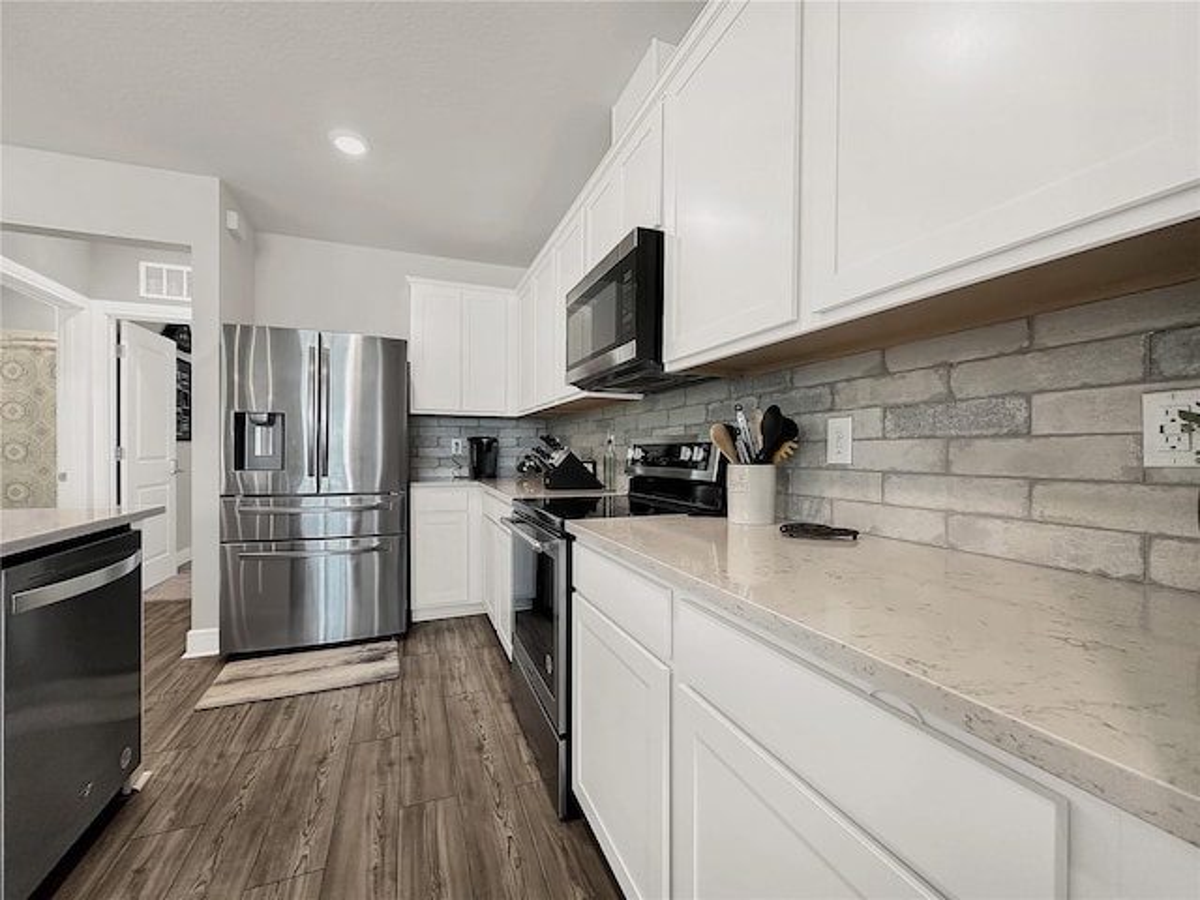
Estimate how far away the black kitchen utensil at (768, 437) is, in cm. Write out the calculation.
Opposite edges: (774, 404), (763, 463)
Physical size: about 16.3 cm
Apparent size = sqrt((774 - 763)^2 + (463 - 404)^2) = 60 px
Focal length: about 510 px
Distance = focal length * physical size / apparent size = 510 * 16.3 / 60 = 138.6 cm
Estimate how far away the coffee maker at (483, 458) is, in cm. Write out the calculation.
Opposite edges: (483, 436), (483, 480)
Physical size: about 32.0 cm
Apparent size = 480 - 436 = 44 px
Distance = focal length * physical size / apparent size = 510 * 32.0 / 44 = 370.9 cm
